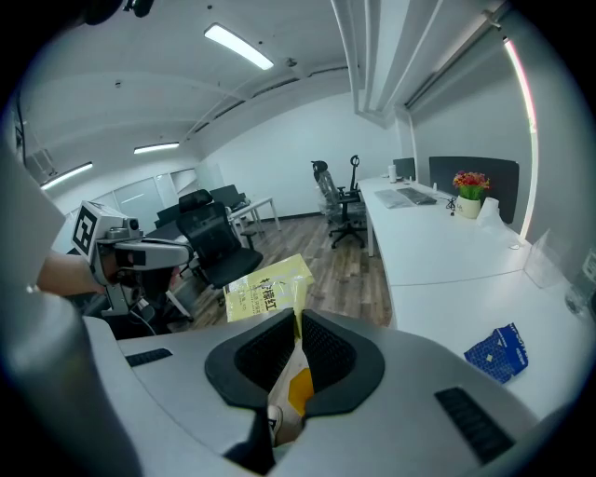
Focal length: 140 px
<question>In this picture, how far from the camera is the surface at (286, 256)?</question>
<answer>About 79.4 in.</answer>
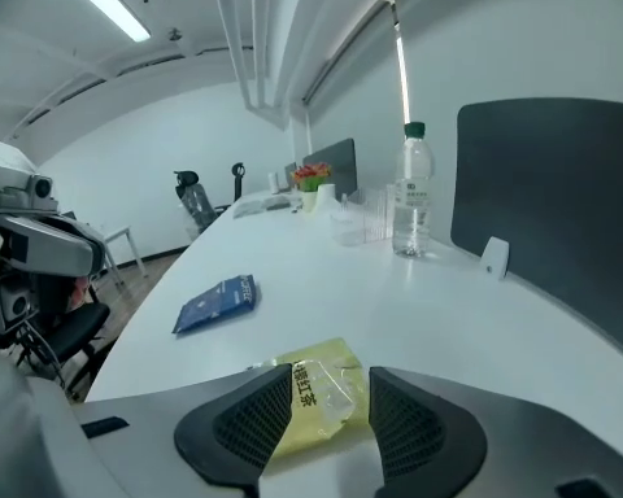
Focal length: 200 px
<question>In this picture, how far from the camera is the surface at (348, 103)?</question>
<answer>About 45.8 in.</answer>
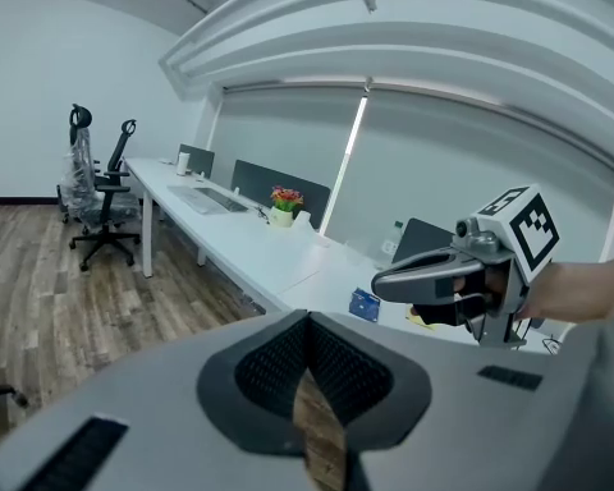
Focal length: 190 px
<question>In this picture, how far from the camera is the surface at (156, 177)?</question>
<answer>About 44.1 in.</answer>
